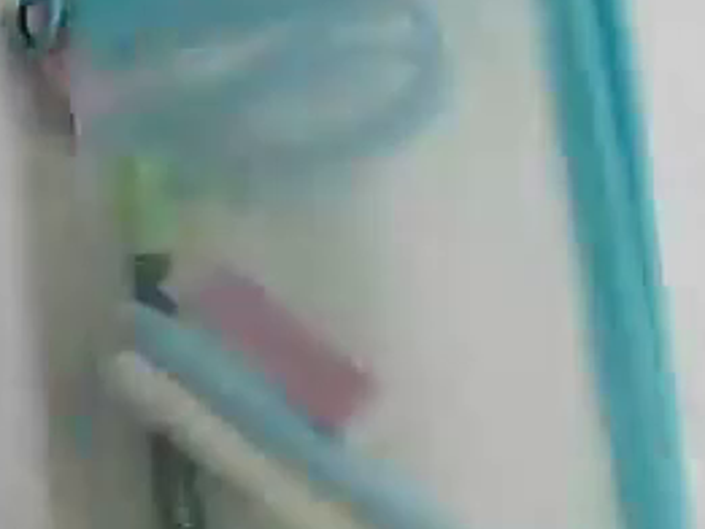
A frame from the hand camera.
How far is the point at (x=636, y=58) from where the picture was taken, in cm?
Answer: 36.6 cm.
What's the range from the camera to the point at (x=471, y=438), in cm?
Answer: It's roughly 32.4 cm from the lens.
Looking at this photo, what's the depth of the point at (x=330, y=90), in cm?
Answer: Maybe 34.7 cm.
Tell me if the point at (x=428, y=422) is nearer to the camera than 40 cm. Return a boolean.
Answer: true
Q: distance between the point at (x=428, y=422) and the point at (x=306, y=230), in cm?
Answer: Just about 6.2 cm.
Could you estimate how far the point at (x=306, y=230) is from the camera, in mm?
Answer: 334 mm or so.
